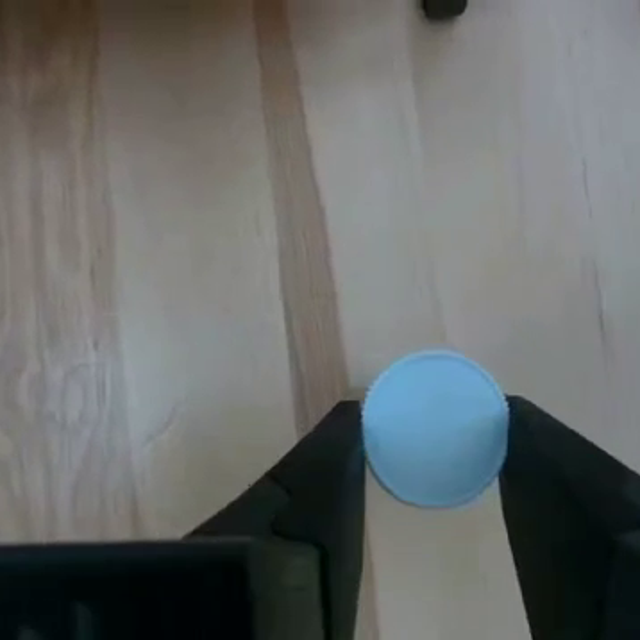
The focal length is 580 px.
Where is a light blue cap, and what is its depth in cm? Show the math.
Position in the image: (433, 410)
Endpoints: (435, 351), (435, 506)
Size in pixels = 506 - 351 = 155 px
Real size ≈ 2.6 cm
Distance = focal length × real size / size in pixels = 580 × 2.6 / 155 = 9.7 cm
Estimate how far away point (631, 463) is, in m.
0.161
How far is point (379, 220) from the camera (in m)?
0.161
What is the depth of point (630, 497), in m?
0.068
